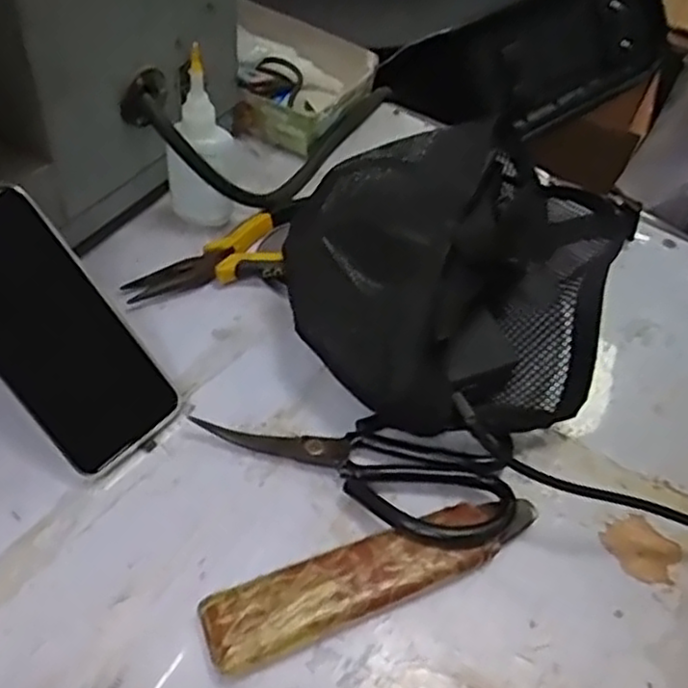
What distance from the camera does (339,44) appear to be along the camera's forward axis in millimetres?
648

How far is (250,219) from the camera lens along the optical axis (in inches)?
21.69

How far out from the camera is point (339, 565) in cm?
38.4

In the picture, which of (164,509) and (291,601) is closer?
(291,601)

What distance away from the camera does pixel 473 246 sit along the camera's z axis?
1.514 ft

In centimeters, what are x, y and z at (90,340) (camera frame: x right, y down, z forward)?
(-14.7, -0.2, 43.0)

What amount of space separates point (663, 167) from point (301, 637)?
0.655m

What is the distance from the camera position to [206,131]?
507mm

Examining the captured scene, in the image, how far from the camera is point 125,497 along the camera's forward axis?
41.5 cm

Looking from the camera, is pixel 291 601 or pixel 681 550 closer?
pixel 291 601

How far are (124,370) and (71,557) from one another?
10.8 centimetres

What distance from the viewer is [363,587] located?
37.6cm

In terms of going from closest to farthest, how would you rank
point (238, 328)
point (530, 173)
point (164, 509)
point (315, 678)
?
point (315, 678) < point (164, 509) < point (238, 328) < point (530, 173)

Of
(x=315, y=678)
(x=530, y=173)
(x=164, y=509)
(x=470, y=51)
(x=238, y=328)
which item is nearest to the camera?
(x=315, y=678)

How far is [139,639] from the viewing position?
36.7cm

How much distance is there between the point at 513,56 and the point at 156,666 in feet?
2.648

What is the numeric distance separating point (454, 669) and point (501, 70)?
0.748m

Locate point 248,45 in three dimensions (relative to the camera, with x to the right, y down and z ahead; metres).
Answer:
(-0.084, -0.260, 0.646)

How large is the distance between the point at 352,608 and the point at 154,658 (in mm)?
99

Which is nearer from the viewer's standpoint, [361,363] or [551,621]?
[551,621]

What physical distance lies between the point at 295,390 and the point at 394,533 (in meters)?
0.119

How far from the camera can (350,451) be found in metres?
0.436

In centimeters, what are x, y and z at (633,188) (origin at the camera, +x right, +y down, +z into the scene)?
(32.8, -17.6, 83.8)
